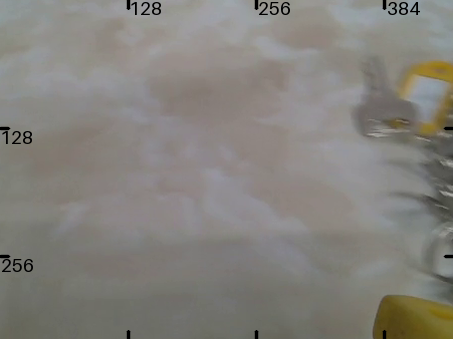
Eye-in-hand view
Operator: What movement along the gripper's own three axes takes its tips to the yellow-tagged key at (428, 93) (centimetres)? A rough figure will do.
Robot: 12 centimeters right, 2 centimeters up, 11 centimeters forward
